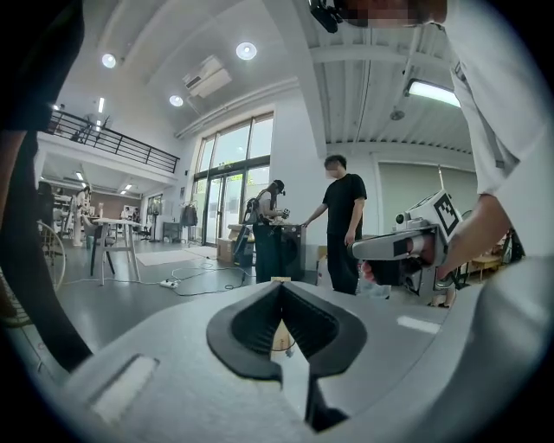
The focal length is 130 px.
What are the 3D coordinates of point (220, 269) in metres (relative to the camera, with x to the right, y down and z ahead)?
(-1.019, 0.904, 2.093)

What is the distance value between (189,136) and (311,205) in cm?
622.2

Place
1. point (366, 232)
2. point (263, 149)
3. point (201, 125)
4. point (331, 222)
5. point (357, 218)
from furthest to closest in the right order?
1. point (201, 125)
2. point (263, 149)
3. point (366, 232)
4. point (331, 222)
5. point (357, 218)

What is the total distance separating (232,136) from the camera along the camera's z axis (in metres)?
4.04

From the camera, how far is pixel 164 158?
4.17 meters

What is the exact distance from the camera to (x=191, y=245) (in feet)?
12.75

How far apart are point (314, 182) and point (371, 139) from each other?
5.022ft

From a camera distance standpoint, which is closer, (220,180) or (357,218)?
(357,218)

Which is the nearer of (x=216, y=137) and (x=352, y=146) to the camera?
(x=352, y=146)

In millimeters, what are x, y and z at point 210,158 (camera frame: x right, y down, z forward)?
(-2474, -2173, 4233)

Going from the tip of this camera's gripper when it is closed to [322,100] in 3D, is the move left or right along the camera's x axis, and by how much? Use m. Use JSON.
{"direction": "right", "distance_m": 0.622}

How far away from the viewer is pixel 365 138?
2.11 meters

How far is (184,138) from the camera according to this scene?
4.83 m

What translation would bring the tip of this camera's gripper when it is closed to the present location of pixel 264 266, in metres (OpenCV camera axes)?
(-0.209, 0.636, 1.690)

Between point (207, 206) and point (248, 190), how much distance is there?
5.595ft

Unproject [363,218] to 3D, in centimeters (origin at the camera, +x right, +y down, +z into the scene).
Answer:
(162.0, 0.8, 222.3)

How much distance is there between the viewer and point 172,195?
15.304 ft

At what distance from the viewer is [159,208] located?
4.47 meters

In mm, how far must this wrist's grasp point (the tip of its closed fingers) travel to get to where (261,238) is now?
1726

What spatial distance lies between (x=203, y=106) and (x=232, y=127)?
1.59 metres

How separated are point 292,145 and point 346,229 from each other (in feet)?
8.15

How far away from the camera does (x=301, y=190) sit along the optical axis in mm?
2734

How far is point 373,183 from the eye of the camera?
2186 mm

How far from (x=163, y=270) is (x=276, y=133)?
3846mm

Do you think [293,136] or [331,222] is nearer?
[331,222]

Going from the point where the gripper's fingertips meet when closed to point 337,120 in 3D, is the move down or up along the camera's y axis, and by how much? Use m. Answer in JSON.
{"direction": "up", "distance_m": 1.701}

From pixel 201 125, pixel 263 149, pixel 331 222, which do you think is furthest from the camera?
pixel 201 125
